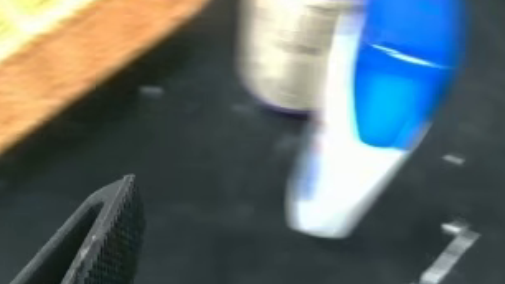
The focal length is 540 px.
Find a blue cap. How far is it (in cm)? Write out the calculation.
Location: (415, 10)
Edges: (360, 47), (456, 63)
Size in the image = √((456 − 360)² + (63 − 47)²) = 97 px
Physical size ≈ 3.0 cm
Distance = focal length × physical size ÷ size in the image = 540 × 3.0 ÷ 97 = 16.7 cm
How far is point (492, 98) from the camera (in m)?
0.359
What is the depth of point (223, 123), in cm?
32.5
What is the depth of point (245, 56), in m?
0.342
